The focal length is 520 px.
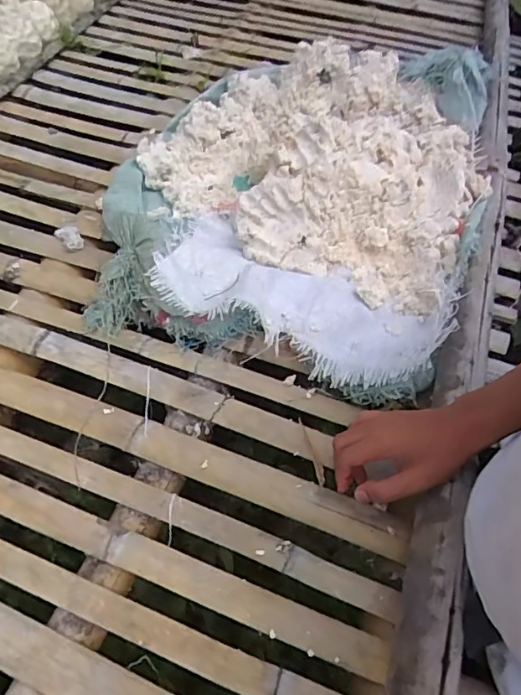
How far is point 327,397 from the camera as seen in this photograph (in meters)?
0.655

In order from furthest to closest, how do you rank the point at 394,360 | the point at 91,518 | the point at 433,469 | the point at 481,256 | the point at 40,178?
the point at 40,178 → the point at 481,256 → the point at 394,360 → the point at 91,518 → the point at 433,469

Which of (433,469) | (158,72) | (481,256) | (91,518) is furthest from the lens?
(158,72)

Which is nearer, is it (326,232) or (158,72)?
(326,232)

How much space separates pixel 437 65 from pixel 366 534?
908mm

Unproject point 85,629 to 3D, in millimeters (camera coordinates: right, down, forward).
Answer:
(-174, 280, 516)

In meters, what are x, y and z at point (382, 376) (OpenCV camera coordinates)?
(0.146, 0.035, 0.623)

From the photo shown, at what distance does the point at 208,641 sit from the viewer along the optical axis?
502 mm

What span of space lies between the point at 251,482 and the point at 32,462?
0.843ft

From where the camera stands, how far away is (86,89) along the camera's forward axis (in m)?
1.100

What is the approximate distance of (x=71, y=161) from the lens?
3.099 feet

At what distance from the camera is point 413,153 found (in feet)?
2.647

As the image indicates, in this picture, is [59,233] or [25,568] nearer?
[25,568]

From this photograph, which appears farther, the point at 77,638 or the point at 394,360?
the point at 394,360

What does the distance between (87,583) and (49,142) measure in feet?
2.667

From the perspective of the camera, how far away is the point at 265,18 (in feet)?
4.328

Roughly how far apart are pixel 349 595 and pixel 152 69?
1106 millimetres

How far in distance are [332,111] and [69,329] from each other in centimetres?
59.8

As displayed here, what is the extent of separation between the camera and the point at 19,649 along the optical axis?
1.615 feet

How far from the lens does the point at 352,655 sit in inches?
19.88

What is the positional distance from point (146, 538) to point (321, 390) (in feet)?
0.892

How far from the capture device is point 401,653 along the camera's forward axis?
45.0 cm

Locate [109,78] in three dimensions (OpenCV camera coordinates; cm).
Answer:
(-33.3, -59.2, 113.1)
